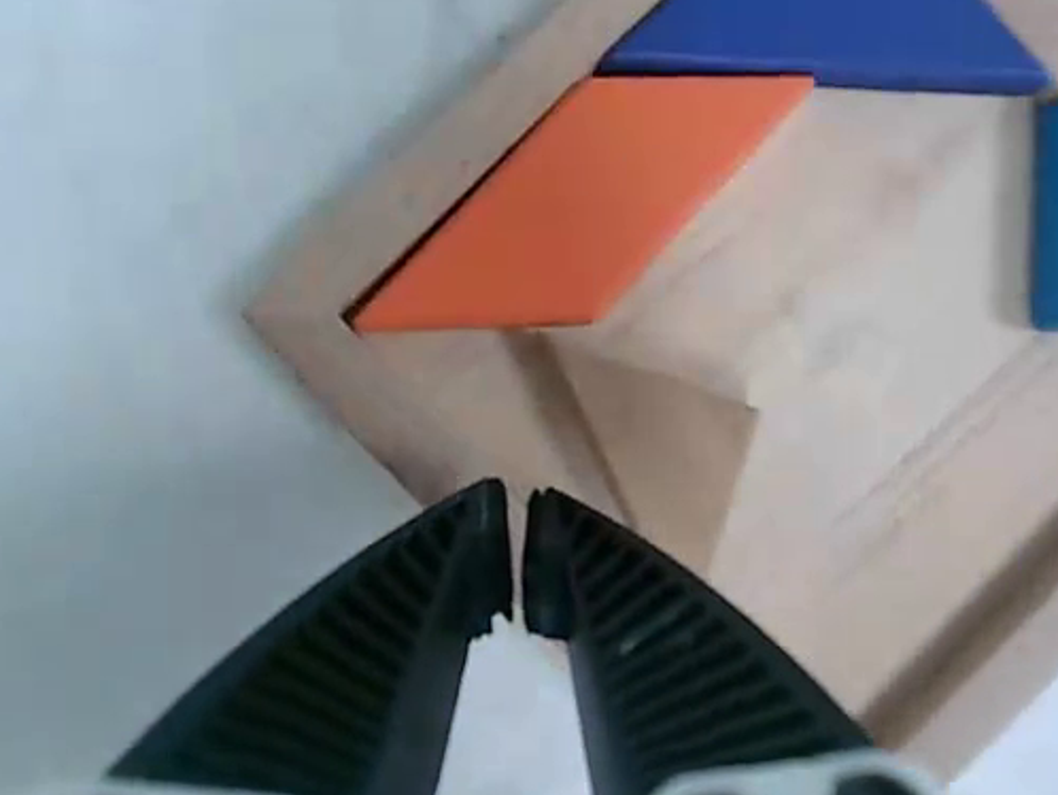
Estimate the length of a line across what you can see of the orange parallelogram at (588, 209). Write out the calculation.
Actual size ≈ 2.7 cm
Opposite edges: (520, 140), (647, 269)
Size in pixels = √((647 - 520)² + (269 - 140)²) = 181 px
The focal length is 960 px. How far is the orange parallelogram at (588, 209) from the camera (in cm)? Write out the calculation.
Distance from the camera = focal length × actual size / size in pixels = 960 × 2.7 / 181 = 14.3 cm
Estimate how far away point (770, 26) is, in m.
0.147
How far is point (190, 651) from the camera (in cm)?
14.9
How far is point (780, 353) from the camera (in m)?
0.154
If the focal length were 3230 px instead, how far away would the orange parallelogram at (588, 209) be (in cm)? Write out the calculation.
Distance from the camera = focal length × actual size / size in pixels = 3230 × 2.7 / 181 = 48.2 cm
